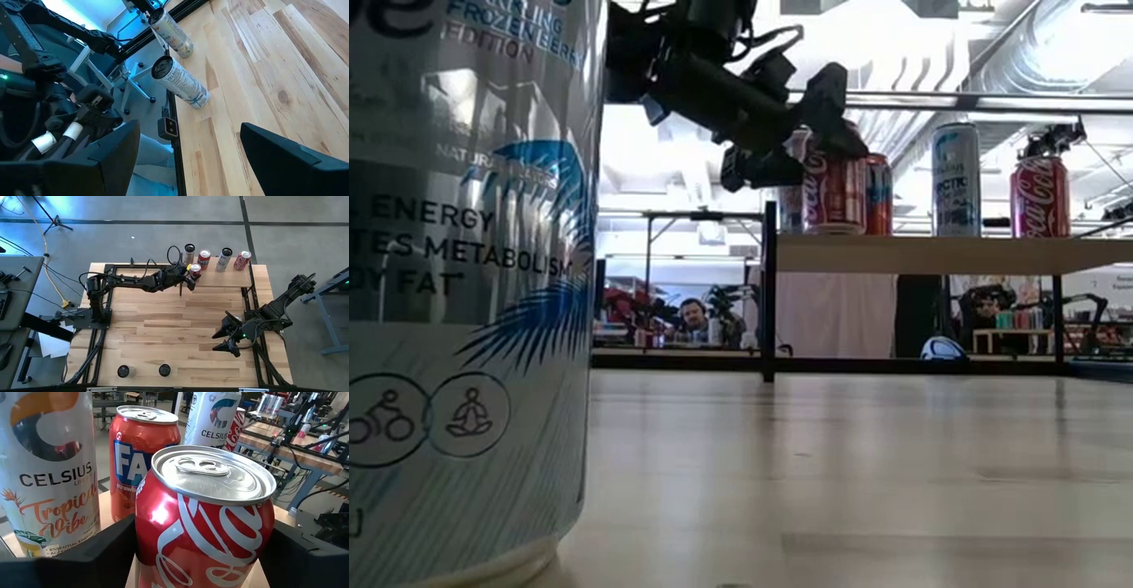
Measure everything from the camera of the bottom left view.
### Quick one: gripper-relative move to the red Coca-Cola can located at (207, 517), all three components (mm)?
right 2; up 25; back 39

